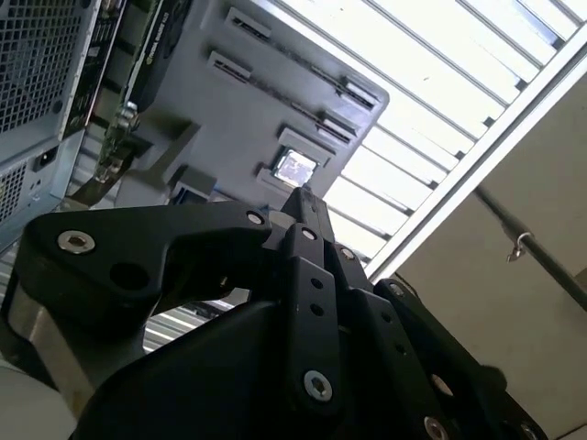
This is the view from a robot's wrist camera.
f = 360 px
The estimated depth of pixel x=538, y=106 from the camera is 13.3 inches.
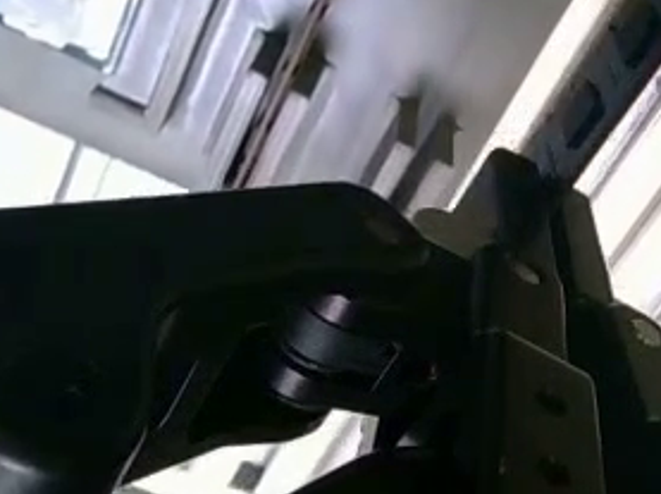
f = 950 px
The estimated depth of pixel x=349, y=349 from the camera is 4.2 inches.
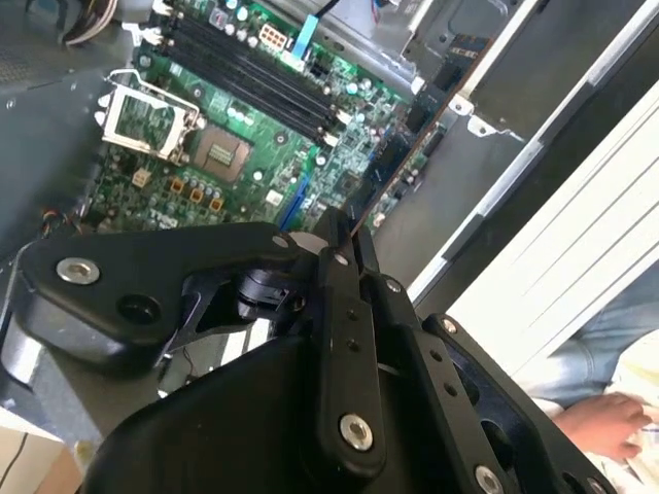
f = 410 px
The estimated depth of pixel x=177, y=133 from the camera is 13.2 inches.
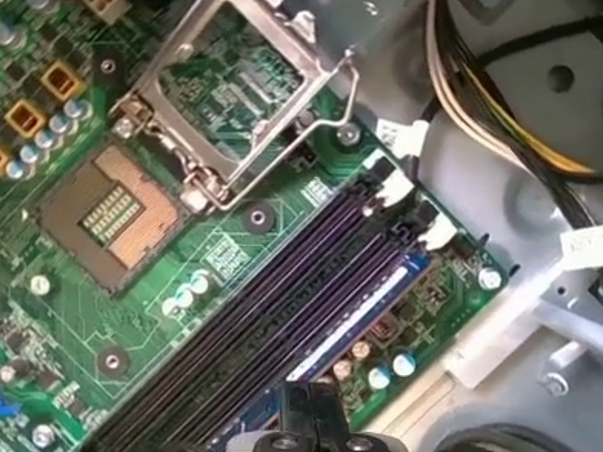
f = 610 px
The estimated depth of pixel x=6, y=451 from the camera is 8.6 inches.
